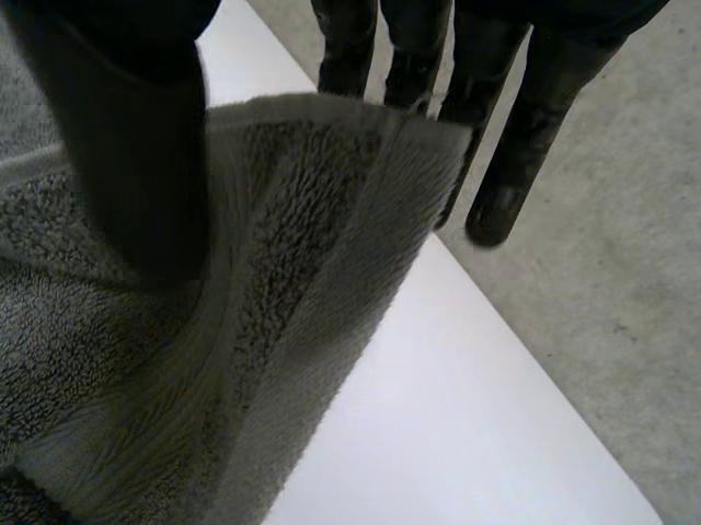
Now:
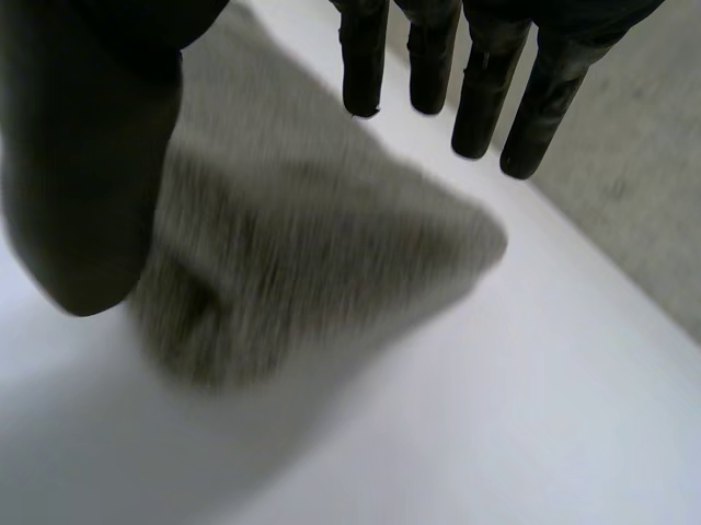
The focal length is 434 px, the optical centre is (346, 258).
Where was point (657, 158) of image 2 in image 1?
[665, 117]
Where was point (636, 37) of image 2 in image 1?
out of view
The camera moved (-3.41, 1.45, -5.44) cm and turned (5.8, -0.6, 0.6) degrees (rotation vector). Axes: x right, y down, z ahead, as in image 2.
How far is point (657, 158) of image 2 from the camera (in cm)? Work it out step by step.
In image 1: (665, 117)
Lens distortion: small
Without the rotation = (665, 117) rotated by (-5.8, 0.6, -0.6) degrees = (662, 160)
Parallax in x = 662 - 657 = 5 px, too small to triangulate
Estimated depth: about 52.6 cm
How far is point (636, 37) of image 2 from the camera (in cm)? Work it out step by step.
In image 1: out of view, so can't triangulate
Estimated depth: about 52.5 cm
